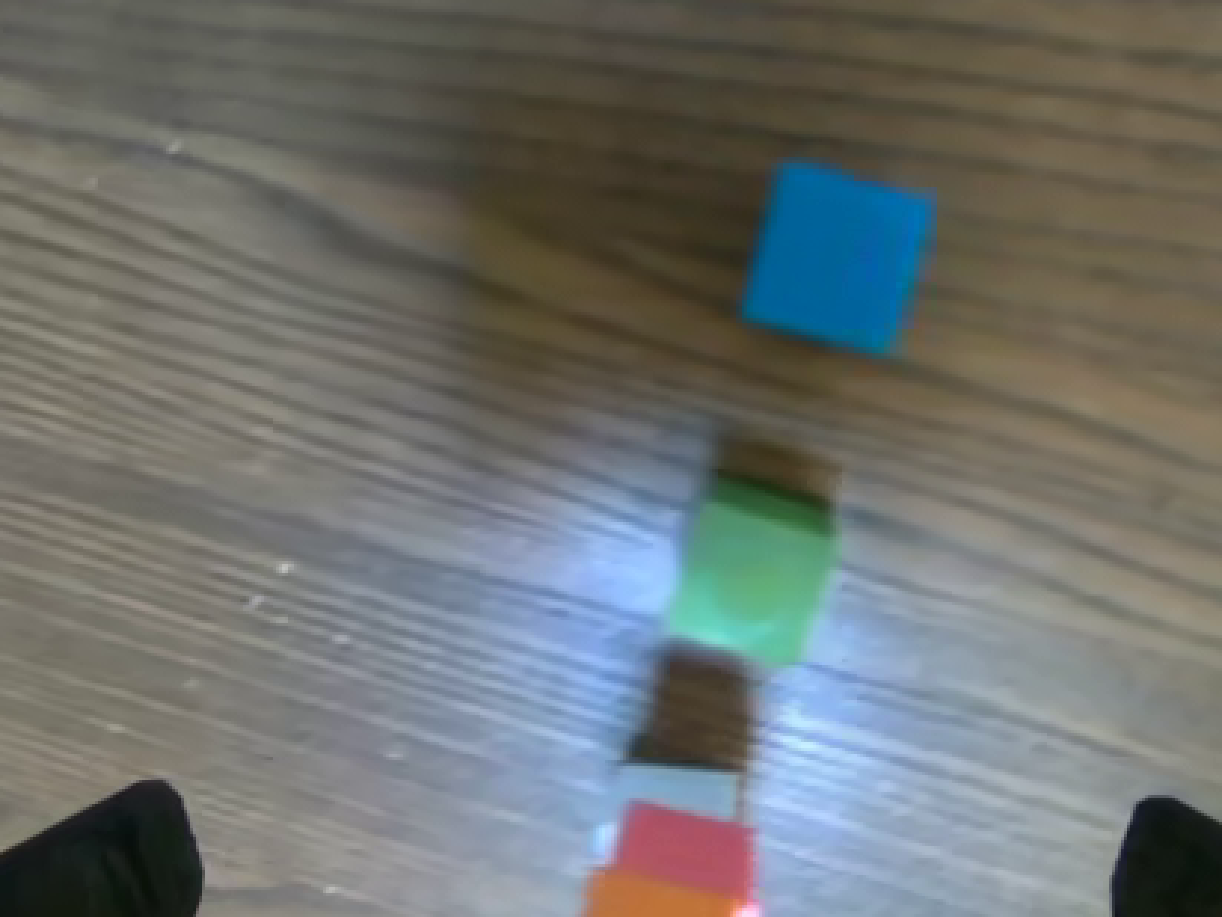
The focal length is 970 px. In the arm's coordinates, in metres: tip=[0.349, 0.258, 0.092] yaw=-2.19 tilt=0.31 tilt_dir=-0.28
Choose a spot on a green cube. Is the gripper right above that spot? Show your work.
Green cube: pixel (760, 544)
Where the gripper would land: (702, 623)
Gap right in the picture ~ 0.010 m
Gap up in the picture ~ 0.016 m
Picture right, in the arm's axes = (cos(yaw), sin(yaw)) = (cos(-2.19), sin(-2.19)) = (-0.580, -0.814)
Picture up, in the arm's axes = (-sin(yaw), cos(yaw)) = (0.814, -0.580)
Move = gap right * picture right + gap up * picture up = 0.010 * (-0.580, -0.814) + 0.016 * (0.814, -0.580) = (0.007, -0.017) m
New position = tip + move = (0.349, 0.258) + (0.007, -0.017) = (0.356, 0.241) m
Distance to move = sqrt(0.007**2 + (-0.017)**2) = 0.018 m
Lined up (within 0.02 m)? 0.018 < 0.02, so yes
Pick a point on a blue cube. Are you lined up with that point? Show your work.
Blue cube: pixel (846, 224)
Where the gripper would land: (702, 623)
Gap right in the picture ~ 0.022 m
Gap up in the picture ~ 0.069 m
Picture right, in the arm's axes = (cos(yaw), sin(yaw)) = (cos(-2.19), sin(-2.19)) = (-0.580, -0.814)
Picture up, in the arm's axes = (-sin(yaw), cos(yaw)) = (0.814, -0.580)
Move = gap right * picture right + gap up * picture up = 0.022 * (-0.580, -0.814) + 0.069 * (0.814, -0.580) = (0.043, -0.058) m
New position = tip + move = (0.349, 0.258) + (0.043, -0.058) = (0.392, 0.200) m
Distance to move = sqrt(0.043**2 + (-0.058)**2) = 0.072 m
Lined up (within 0.02 m)? 0.072 >= 0.02, so no
